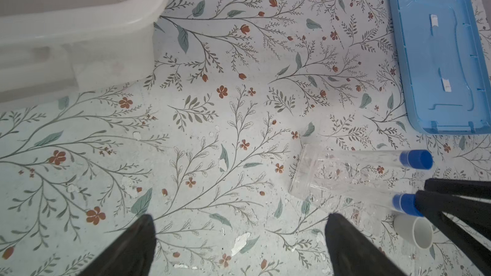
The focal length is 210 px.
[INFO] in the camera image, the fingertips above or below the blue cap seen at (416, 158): below
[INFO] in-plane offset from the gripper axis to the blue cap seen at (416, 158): right 147 millimeters / down 26 millimeters
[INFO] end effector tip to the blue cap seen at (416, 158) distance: 166 millimeters
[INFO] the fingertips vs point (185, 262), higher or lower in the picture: higher
